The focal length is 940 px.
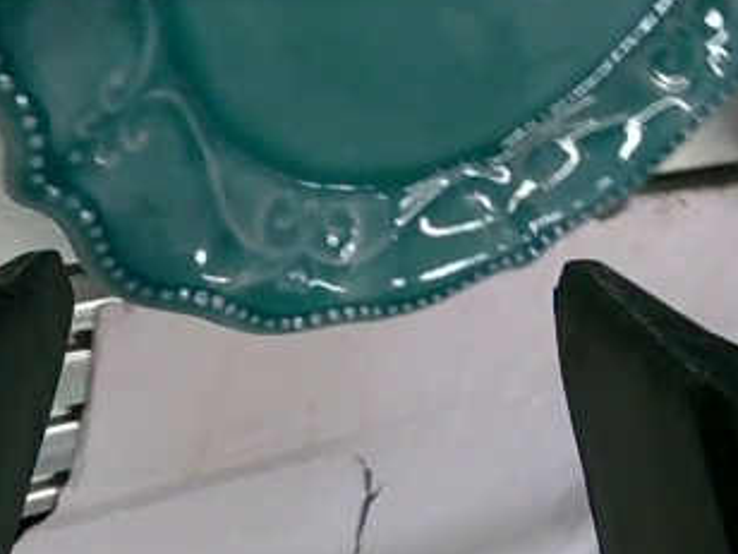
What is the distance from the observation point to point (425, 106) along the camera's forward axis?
220mm

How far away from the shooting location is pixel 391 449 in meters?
0.36

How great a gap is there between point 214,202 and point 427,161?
5.9 cm

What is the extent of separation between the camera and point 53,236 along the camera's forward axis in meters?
0.20

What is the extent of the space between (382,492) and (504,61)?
0.22 m

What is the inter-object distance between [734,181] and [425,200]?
159 millimetres

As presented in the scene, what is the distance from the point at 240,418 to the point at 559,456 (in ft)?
0.70

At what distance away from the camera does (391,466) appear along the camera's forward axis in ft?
1.23

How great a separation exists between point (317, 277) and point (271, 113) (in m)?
0.04

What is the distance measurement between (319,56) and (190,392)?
118 millimetres

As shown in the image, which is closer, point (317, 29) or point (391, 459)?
point (317, 29)

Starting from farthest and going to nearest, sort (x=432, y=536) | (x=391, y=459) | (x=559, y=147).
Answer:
(x=432, y=536) > (x=391, y=459) > (x=559, y=147)

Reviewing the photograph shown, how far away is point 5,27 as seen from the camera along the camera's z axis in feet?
0.47

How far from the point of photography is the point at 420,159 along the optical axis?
0.23 meters

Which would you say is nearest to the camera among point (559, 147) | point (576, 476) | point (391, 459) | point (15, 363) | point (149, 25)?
point (15, 363)

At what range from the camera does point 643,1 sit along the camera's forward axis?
227 millimetres

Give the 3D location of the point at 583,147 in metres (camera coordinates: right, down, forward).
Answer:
(0.055, -0.034, 0.243)

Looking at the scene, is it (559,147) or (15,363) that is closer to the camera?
(15,363)

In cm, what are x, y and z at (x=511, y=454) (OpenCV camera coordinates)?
(6.3, 7.7, 42.7)

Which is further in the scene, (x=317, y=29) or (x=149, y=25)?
(x=317, y=29)

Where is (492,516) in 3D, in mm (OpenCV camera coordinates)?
(60, 115, 475)

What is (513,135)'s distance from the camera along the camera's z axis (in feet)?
0.78

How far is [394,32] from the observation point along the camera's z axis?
0.658 ft
